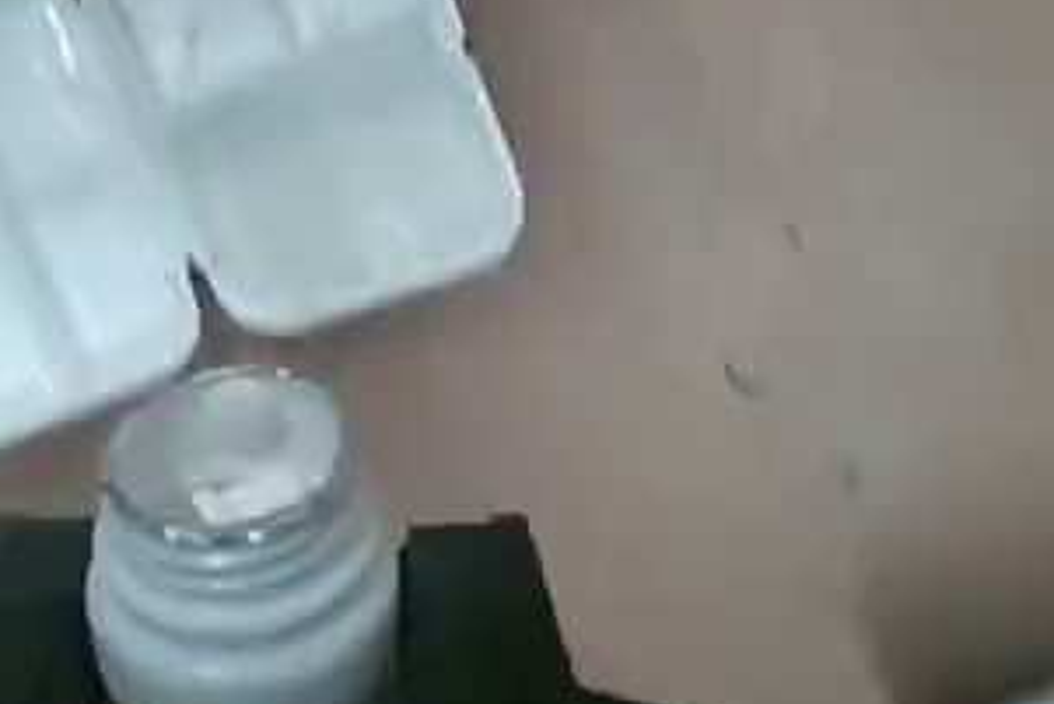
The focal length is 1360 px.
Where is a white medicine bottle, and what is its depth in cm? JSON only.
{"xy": [236, 684], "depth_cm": 11.7}
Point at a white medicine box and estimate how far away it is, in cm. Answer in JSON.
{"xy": [141, 117], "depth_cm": 30.4}
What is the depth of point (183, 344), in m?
0.313
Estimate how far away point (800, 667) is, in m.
0.329
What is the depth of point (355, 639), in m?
0.121
